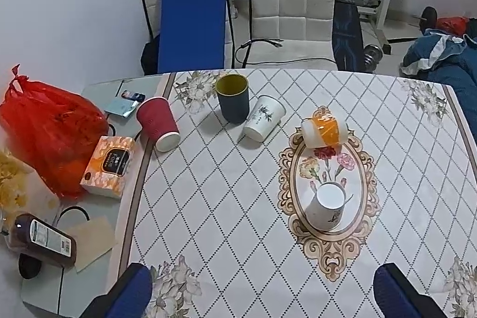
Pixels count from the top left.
How wide should I open the fingers to get around the dark green cup? Reply in plain English.

A gripper closing on the dark green cup needs an opening of about 66 millimeters.

Estimate the distance that separates the bottle at (32, 237) and the orange box at (104, 177). Reply in plain English.

A string stretched from the bottle at (32, 237) to the orange box at (104, 177) would measure 214 millimeters.

Say which is more distant from the camera: the bottle or the dark green cup. Reply in plain English.

Of the bottle and the dark green cup, the one sitting further away is the dark green cup.

